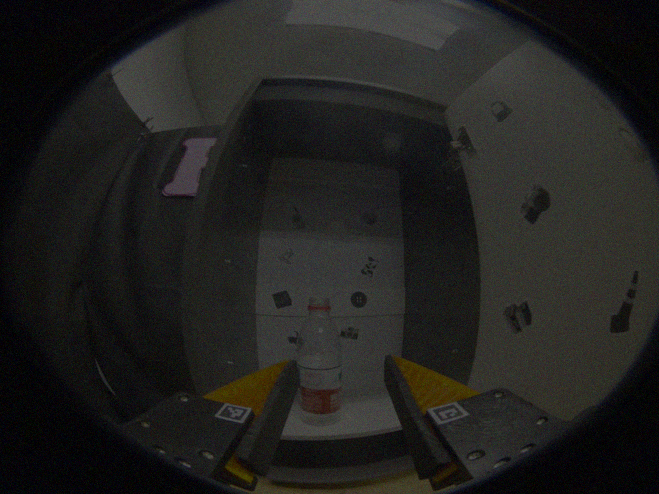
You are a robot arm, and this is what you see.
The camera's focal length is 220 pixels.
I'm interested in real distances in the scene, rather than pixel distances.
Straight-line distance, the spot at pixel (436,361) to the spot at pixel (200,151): 104.7 cm.
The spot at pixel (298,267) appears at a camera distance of 49.4 cm.
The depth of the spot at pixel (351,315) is 47.8 cm.
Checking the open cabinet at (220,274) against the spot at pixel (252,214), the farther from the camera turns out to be the spot at pixel (252,214).
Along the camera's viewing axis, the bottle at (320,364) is 24.6 cm out.
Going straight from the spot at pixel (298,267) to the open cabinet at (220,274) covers 24.9 cm.
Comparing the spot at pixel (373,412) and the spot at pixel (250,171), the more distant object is the spot at pixel (250,171).
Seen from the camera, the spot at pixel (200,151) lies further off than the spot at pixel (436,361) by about 36.9 cm.
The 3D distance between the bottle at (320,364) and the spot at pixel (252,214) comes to 33.2 cm.
